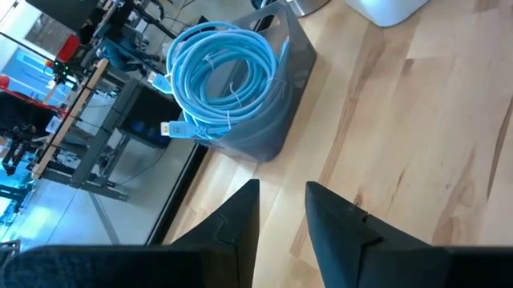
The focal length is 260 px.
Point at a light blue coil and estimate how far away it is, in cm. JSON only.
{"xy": [216, 47], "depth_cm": 33.7}
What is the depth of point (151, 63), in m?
3.378
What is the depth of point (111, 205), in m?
3.107
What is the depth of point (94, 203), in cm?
352.3
